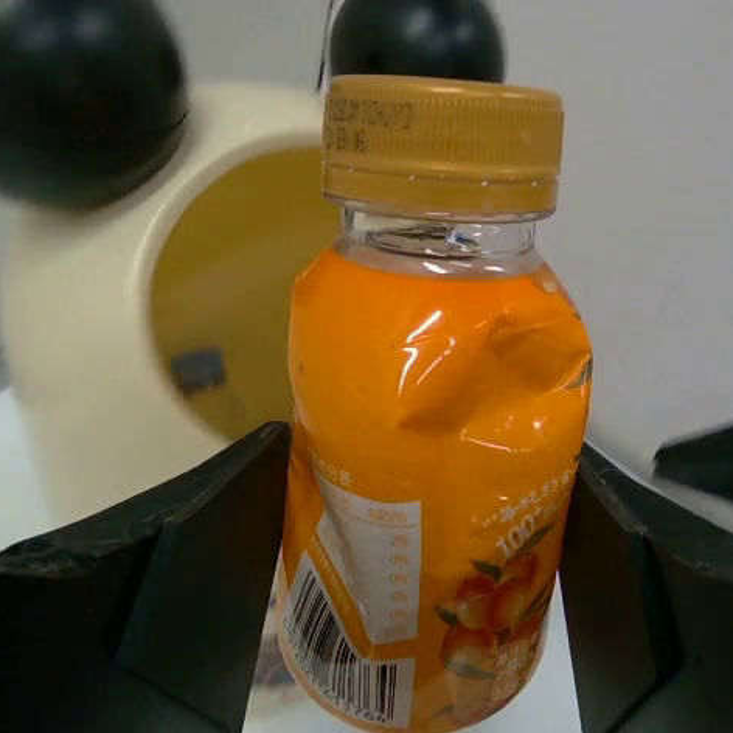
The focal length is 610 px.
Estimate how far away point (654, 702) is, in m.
0.08
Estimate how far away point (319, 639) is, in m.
0.12
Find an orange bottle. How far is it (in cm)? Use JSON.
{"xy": [441, 356], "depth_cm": 9.4}
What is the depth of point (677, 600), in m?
0.07
